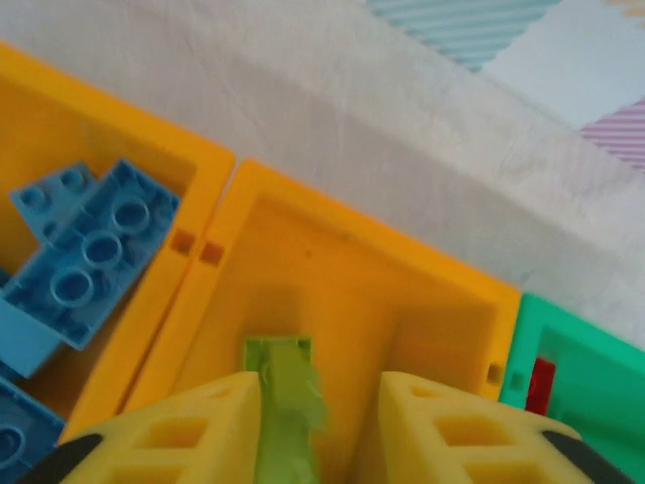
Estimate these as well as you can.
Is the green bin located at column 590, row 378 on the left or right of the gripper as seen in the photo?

right

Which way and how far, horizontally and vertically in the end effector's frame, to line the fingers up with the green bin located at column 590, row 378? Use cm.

14.4 centimetres to the right, then 8.3 centimetres down

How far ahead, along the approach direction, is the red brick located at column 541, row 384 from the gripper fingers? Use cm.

approx. 8.9 centimetres

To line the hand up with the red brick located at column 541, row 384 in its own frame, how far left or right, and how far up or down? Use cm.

12.1 centimetres to the right, then 8.9 centimetres down

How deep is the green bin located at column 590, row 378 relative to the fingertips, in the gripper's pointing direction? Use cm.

approx. 8.7 centimetres

